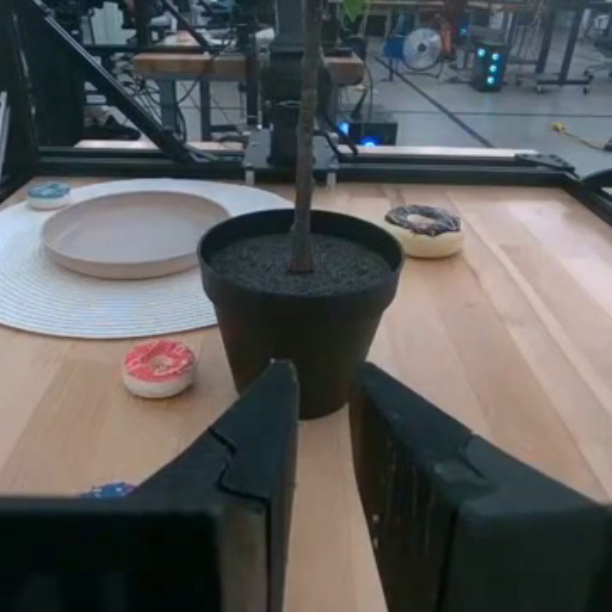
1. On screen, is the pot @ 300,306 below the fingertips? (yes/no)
no
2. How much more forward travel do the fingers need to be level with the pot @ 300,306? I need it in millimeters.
167 millimeters
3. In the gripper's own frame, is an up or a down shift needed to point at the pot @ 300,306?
down
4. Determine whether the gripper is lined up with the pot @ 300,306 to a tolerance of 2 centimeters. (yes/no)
no
